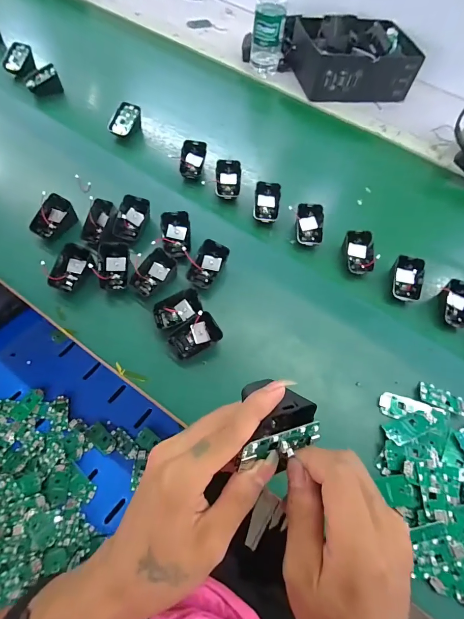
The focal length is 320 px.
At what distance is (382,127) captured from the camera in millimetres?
695

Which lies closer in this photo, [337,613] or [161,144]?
[337,613]

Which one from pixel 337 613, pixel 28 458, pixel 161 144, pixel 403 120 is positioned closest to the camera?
pixel 337 613

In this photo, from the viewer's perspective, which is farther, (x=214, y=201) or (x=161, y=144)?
(x=161, y=144)

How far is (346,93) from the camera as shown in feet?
2.36

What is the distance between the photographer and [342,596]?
0.16 m

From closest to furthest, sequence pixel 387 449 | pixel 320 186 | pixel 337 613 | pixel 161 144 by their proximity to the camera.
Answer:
pixel 337 613, pixel 387 449, pixel 161 144, pixel 320 186

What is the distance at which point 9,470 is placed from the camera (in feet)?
1.83

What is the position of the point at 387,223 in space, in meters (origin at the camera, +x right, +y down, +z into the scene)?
(0.410, -0.226, 0.849)

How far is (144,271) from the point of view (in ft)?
1.54

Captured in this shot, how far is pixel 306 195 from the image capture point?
37.81 inches

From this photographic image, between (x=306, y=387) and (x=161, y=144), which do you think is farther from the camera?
(x=161, y=144)

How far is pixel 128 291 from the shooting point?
483 millimetres

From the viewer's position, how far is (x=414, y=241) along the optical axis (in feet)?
2.65

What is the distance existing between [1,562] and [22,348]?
35.2 cm

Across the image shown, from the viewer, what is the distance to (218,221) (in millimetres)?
551

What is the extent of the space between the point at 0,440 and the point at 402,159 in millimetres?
1011

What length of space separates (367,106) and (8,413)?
1.00 metres

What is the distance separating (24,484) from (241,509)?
532 mm

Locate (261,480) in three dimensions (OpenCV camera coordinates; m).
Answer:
(0.019, 0.108, 0.204)

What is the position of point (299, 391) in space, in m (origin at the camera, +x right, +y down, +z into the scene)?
(0.096, 0.115, 0.455)

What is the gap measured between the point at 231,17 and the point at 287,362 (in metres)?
1.01

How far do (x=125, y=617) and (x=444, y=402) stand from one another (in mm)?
414
